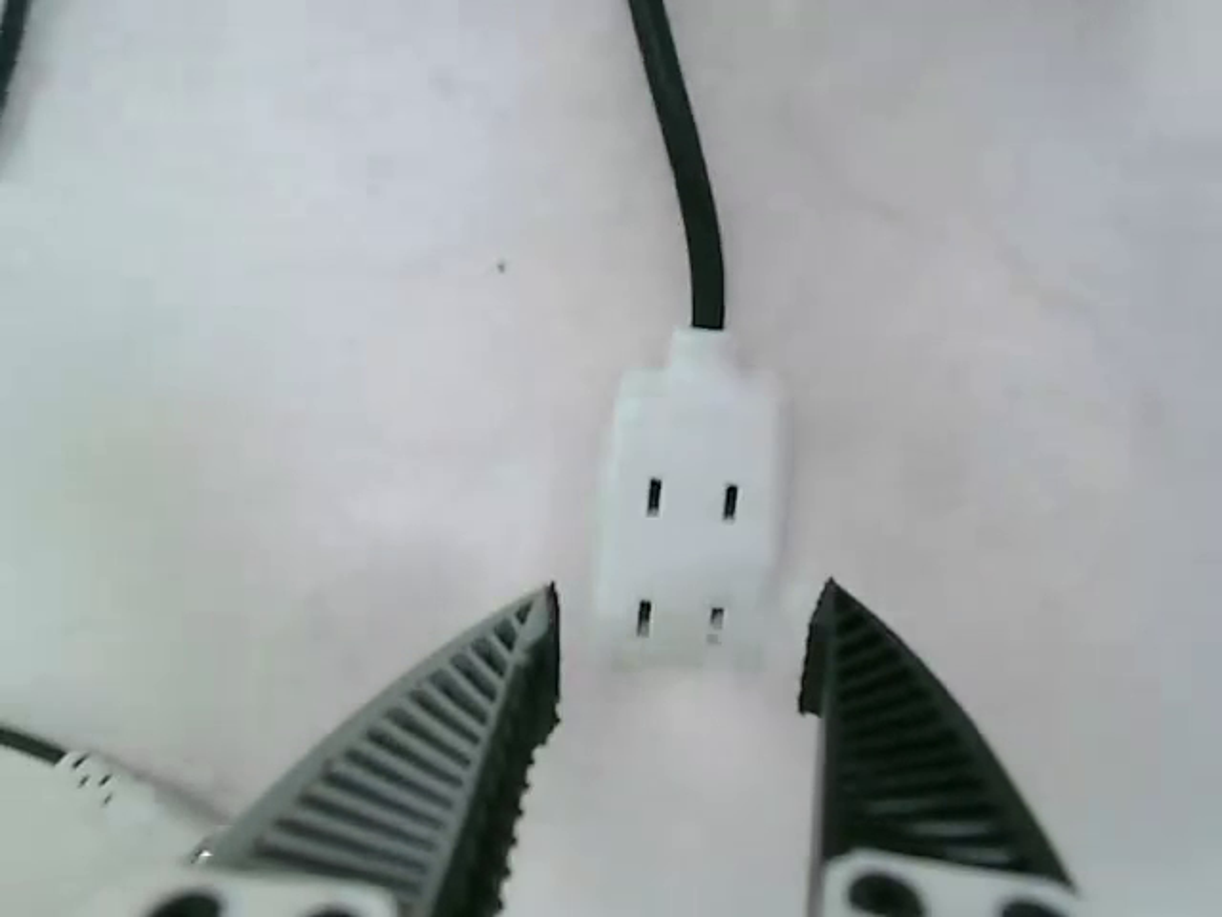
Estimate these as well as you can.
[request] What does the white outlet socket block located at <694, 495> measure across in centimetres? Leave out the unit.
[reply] 3.3
